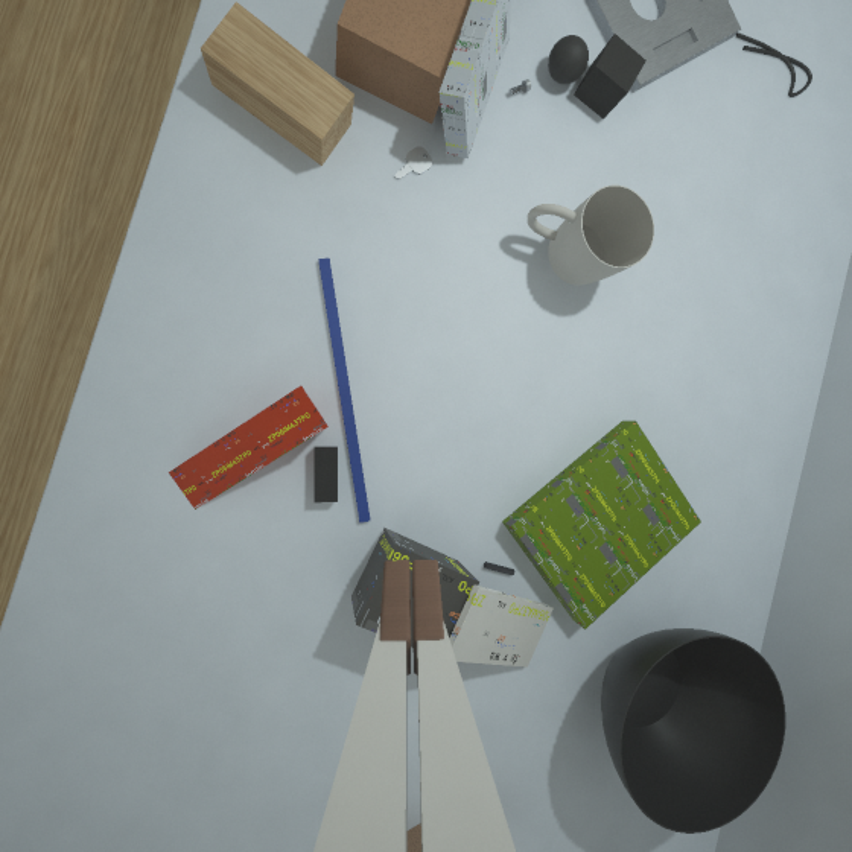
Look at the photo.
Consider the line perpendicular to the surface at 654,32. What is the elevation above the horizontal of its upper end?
about 90 degrees

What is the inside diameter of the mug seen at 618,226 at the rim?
about 7.9 centimeters

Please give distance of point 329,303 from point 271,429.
about 14.2 centimeters

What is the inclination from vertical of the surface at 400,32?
about 90 degrees

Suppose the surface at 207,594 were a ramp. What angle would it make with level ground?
about 0 degrees

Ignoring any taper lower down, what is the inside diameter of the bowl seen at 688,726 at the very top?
about 19.1 centimeters

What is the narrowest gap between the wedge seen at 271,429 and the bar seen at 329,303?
about 1.7 centimeters

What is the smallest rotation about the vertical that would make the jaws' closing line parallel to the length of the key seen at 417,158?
about 38 degrees

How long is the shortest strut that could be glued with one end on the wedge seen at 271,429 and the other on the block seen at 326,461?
about 1.0 centimeters

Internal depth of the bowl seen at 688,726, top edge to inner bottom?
about 9.4 centimeters

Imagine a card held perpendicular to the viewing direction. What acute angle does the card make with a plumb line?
about 77 degrees

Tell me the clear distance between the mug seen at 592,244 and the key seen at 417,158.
about 11.5 centimeters

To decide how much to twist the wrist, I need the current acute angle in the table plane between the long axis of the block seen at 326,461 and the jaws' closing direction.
about 89 degrees

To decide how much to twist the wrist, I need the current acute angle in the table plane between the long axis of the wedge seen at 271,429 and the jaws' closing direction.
about 32 degrees

